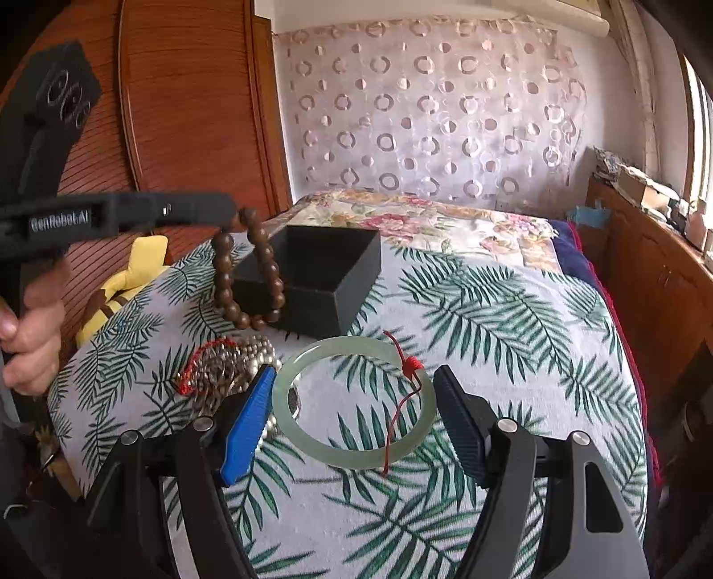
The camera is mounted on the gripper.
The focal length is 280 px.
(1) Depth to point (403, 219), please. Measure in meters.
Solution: Point (403, 219) sits 1.196 meters from the camera.
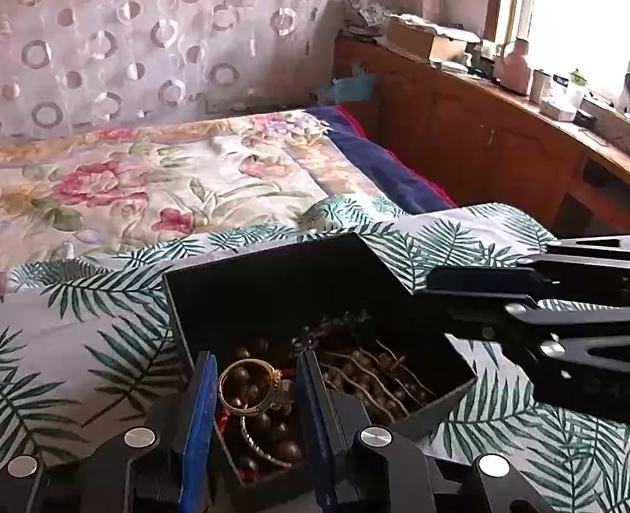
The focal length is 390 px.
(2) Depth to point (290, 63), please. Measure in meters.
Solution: Point (290, 63) sits 1.938 meters from the camera.
